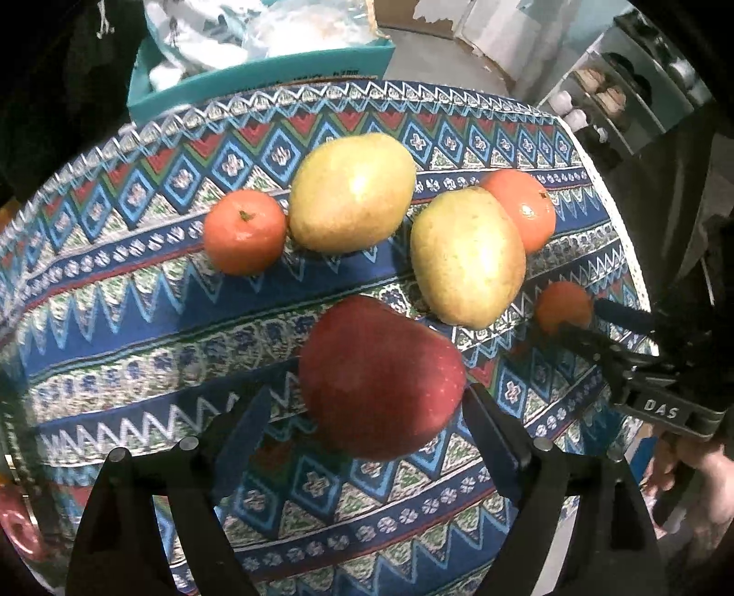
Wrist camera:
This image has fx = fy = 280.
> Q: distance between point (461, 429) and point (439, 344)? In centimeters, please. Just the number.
9.2
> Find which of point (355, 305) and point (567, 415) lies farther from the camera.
point (567, 415)
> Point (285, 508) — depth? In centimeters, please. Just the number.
12.5
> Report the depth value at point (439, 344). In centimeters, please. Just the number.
10.2
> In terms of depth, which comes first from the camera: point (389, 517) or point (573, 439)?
point (389, 517)
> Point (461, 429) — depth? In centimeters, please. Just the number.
16.0
